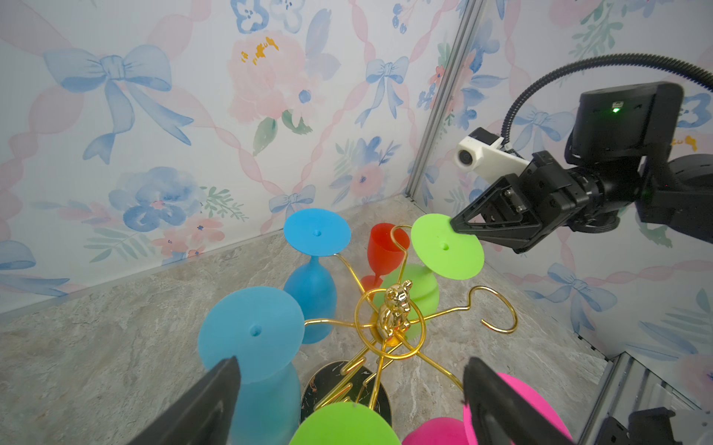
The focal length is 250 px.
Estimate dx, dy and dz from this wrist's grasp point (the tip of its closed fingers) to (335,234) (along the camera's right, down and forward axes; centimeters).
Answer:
(-1.8, -4.3, 18.8)

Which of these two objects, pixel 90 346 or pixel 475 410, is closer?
pixel 475 410

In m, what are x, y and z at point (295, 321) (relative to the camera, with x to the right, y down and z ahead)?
(-0.045, 0.071, 0.200)

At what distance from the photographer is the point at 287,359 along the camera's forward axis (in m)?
0.178

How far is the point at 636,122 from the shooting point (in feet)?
0.763

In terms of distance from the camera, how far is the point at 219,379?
8.1 cm

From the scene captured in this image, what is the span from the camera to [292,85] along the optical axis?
538 millimetres

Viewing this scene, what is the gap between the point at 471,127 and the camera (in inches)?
30.10

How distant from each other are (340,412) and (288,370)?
107 mm

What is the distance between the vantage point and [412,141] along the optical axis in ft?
2.826

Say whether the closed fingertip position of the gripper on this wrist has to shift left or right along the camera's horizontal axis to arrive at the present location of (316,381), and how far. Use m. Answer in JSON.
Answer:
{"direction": "left", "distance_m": 0.060}

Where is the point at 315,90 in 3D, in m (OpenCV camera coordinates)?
(-0.082, -0.293, 0.572)

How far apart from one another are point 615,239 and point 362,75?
683 millimetres

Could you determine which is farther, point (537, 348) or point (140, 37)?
point (537, 348)

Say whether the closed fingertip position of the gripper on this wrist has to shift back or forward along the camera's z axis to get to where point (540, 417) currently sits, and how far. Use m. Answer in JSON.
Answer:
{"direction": "back", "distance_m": 0.030}

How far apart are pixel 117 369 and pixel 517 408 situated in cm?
57.9

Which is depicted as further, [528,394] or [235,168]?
[235,168]

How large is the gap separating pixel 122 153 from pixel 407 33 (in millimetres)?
661

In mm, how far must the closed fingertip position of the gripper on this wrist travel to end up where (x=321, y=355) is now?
430

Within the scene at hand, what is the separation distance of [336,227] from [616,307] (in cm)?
73.2

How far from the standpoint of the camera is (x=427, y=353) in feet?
1.697

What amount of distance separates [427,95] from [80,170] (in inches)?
32.90

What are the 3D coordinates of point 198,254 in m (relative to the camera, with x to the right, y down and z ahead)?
(-0.382, 0.065, 0.624)

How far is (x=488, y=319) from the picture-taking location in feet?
1.974

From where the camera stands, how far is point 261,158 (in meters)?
0.586

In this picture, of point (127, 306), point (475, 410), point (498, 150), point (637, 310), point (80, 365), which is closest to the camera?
point (475, 410)

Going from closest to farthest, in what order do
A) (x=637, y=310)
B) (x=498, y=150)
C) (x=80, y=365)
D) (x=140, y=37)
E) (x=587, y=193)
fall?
(x=587, y=193)
(x=498, y=150)
(x=140, y=37)
(x=80, y=365)
(x=637, y=310)
